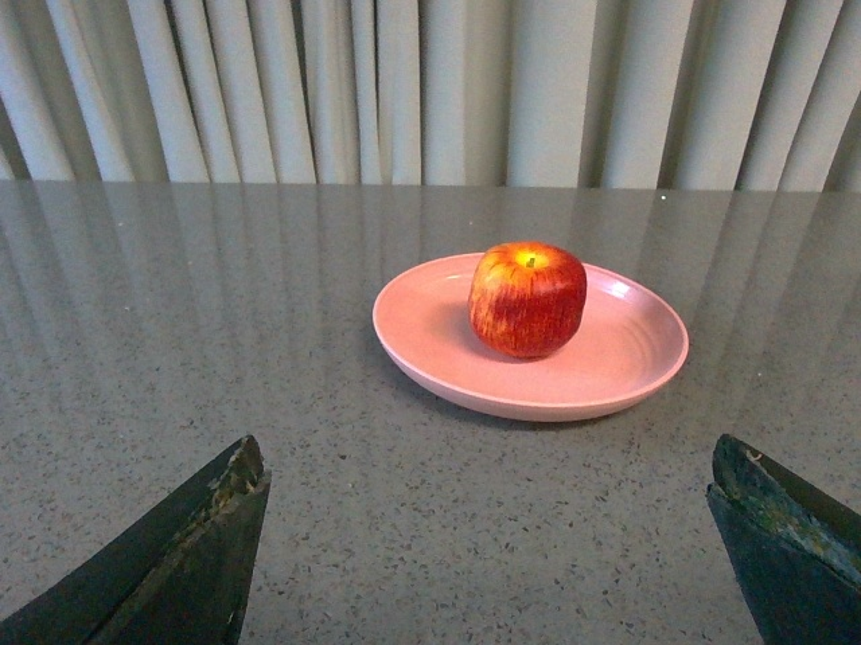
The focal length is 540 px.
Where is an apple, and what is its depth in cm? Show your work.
Position in the image: (528, 298)
Edges: (512, 356), (540, 242)
Span in the image = sqrt((540 - 512)**2 + (356 - 242)**2) = 117 px
True span ~ 7.1 cm
Depth = focal length * true span / span in the image = 540 * 7.1 / 117 = 32.8 cm
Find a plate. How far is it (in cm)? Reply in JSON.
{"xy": [634, 363], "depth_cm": 33.0}
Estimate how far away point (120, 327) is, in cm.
37.6
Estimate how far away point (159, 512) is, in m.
0.076
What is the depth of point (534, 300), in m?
0.299
